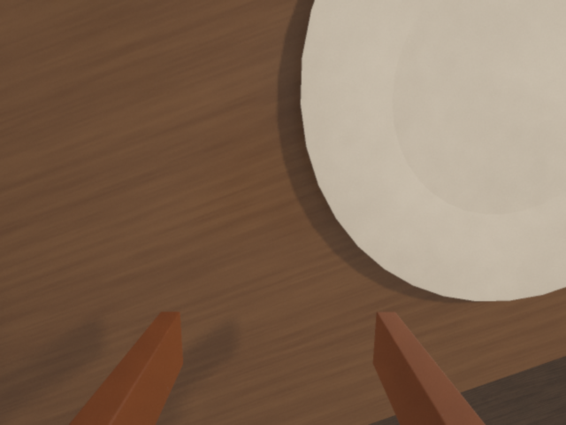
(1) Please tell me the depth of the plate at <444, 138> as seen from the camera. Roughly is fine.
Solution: The plate at <444, 138> sits about 18 centimetres away.
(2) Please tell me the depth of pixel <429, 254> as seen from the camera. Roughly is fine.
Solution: Pixel <429, 254> sits about 19 centimetres away.
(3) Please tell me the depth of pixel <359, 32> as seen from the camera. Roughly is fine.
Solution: Pixel <359, 32> sits about 16 centimetres away.
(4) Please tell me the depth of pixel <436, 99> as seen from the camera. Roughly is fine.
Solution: Pixel <436, 99> sits about 17 centimetres away.
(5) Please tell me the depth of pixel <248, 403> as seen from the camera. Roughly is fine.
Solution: Pixel <248, 403> sits about 22 centimetres away.
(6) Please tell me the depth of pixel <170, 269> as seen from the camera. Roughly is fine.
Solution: Pixel <170, 269> sits about 19 centimetres away.
